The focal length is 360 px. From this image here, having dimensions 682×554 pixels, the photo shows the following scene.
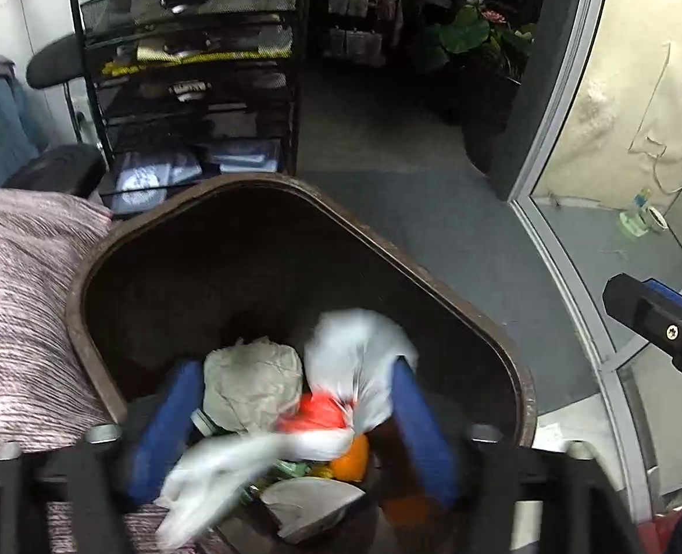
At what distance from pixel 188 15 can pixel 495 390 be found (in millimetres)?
557

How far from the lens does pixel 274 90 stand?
520 mm

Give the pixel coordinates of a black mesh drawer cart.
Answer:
(190, 74)

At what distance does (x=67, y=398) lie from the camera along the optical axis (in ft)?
0.441

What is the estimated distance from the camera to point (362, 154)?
5.187ft

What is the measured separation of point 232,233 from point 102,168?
56.9cm

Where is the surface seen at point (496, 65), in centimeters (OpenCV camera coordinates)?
(82.2, -104.5, 145.4)

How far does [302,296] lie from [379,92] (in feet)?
7.197

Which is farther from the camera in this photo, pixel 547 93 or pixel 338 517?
pixel 547 93

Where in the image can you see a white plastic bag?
(353,364)

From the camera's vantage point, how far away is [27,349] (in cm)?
12.6

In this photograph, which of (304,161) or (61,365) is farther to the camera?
(304,161)

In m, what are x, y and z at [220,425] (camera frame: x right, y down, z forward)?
(-0.140, 0.179, 0.385)

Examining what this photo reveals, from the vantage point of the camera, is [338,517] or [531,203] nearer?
[338,517]

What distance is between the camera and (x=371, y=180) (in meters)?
1.440

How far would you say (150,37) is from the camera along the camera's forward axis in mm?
376

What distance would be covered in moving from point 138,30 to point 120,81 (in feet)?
0.317

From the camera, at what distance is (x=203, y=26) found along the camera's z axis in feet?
1.274

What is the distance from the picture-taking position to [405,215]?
4.314 ft

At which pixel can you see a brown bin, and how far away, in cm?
[486, 340], 22.0 cm
